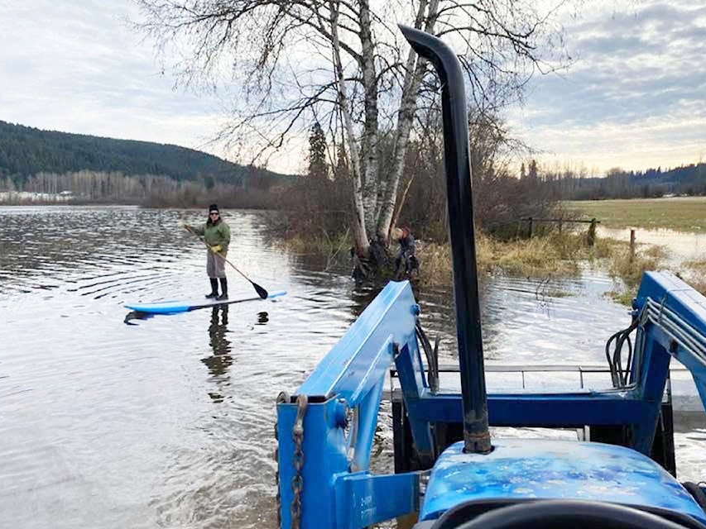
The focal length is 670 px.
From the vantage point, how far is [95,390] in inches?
291

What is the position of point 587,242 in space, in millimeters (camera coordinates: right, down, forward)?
(8542, -801, 24371)

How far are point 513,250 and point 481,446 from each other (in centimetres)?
2090

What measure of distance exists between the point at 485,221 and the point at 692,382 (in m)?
21.3

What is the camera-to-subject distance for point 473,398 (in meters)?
1.74

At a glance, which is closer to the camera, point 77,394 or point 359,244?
point 77,394

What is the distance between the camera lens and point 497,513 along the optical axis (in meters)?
1.06

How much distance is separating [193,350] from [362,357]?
728 cm

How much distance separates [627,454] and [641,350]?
5.09 feet

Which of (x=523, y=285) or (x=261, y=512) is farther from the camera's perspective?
(x=523, y=285)

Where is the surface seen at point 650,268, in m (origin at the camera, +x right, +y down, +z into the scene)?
(7.63, 0.10, 17.13)

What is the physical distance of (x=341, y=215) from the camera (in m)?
28.6

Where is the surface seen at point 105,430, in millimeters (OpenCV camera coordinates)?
(-2268, 1521, 6196)

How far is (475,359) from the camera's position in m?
1.74

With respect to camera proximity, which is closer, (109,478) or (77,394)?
(109,478)

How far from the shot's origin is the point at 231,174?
1517 cm

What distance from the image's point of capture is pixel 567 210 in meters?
30.5

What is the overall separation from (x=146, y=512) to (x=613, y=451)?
3.62 metres

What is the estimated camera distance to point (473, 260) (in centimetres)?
166

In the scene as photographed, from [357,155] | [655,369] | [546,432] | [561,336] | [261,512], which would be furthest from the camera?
[357,155]

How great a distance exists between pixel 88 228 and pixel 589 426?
45.4m

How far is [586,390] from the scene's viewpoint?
11.3 ft

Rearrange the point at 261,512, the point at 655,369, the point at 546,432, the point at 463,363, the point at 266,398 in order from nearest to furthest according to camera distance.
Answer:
the point at 463,363
the point at 655,369
the point at 261,512
the point at 546,432
the point at 266,398
